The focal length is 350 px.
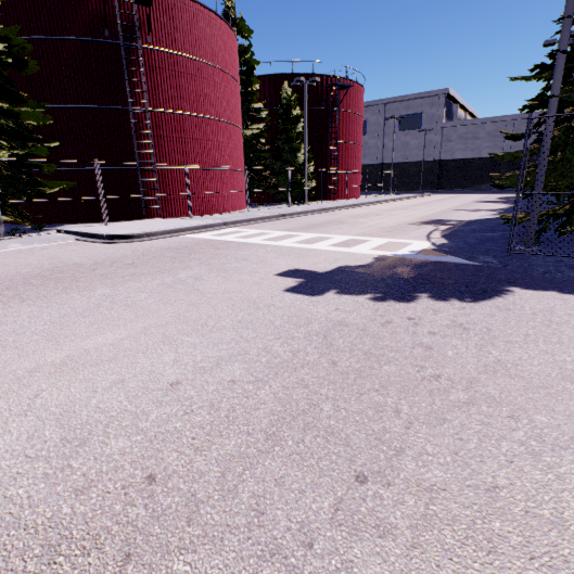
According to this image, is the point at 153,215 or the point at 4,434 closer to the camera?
the point at 4,434

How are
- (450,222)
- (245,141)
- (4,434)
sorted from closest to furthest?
(4,434) < (450,222) < (245,141)

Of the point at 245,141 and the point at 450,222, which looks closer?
the point at 450,222

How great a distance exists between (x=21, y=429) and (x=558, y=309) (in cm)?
687

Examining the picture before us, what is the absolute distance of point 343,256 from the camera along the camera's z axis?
9520 mm

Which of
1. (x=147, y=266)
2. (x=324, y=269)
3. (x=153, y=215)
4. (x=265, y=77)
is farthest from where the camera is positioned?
(x=265, y=77)

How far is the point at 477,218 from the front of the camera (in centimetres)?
1746

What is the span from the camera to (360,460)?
2528 mm

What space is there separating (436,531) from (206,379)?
2.38 m

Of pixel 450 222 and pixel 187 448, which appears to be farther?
pixel 450 222

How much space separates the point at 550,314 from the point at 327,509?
4818mm

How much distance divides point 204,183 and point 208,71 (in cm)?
686

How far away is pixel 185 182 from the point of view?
2150 cm

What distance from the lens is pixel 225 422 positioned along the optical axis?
2955mm

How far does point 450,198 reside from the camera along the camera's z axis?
129ft

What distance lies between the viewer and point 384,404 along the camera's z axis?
3.16 metres

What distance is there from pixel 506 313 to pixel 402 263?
351cm

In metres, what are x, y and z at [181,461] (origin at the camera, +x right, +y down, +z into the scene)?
(-0.78, 1.28, 2.54)

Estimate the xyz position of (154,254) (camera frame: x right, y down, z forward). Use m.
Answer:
(-4.04, -0.99, 10.49)

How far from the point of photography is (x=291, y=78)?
111ft

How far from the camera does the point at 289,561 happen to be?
1861 mm

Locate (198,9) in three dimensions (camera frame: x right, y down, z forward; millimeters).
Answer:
(-5252, -16332, 20246)

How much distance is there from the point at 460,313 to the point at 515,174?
6.50 meters
